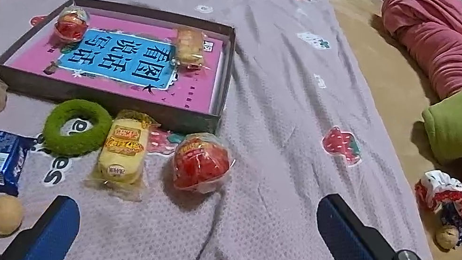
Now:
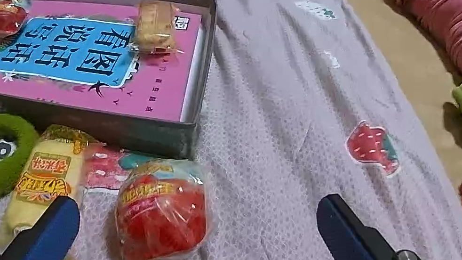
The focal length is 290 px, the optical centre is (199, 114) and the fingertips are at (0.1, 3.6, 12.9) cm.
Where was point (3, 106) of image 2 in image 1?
[76, 94]
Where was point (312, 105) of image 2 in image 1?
[299, 113]
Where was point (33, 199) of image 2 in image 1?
[119, 151]
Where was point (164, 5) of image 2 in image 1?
[196, 32]
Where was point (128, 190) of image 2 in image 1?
[184, 146]
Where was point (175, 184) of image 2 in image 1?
[211, 143]
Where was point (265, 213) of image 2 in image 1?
[261, 173]
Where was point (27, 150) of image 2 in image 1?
[107, 124]
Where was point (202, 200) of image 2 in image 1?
[226, 154]
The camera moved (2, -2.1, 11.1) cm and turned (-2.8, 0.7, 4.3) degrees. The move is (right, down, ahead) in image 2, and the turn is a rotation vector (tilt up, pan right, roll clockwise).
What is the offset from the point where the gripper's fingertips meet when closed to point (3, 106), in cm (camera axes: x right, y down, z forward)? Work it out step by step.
Same point in image 1: (76, 94)
Lens distortion: too large to triangulate
Depth by eye ≈ 19.4 cm
Right of the camera ≈ -15.8 cm
Down from the camera ≈ -0.6 cm
Offset = (right, down, depth) - fingertips = (-15.8, -0.6, 19.4) - (0.1, 3.6, 12.9) = (-15.9, -4.2, 6.5) cm
Is that point where the fingertips would close? no
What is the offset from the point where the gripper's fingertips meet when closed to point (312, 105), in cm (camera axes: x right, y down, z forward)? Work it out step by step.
Same point in image 1: (299, 113)
Lens distortion: small
With the camera's turn undone = (299, 113) rotated by (2.8, -0.7, -4.3) degrees = (294, 92)
Parallax in x = 294 - 312 = -18 px
Pixels from centre = 294 - 199 = 95 px
Depth = (focal length · move right - pixels from centre · move ahead) / parallax = (290 · 2 - 95 · 11.1) / (-18) = (580 - 1054.5) / (-18) = -474.5 / (-18) = 26.4 cm
Right of the camera ≈ 10.8 cm
Down from the camera ≈ -0.8 cm
Offset = (right, down, depth) - fingertips = (10.8, -0.8, 26.4) - (0.1, 3.6, 12.9) = (10.7, -4.4, 13.5) cm
Is that point where the fingertips would close? no
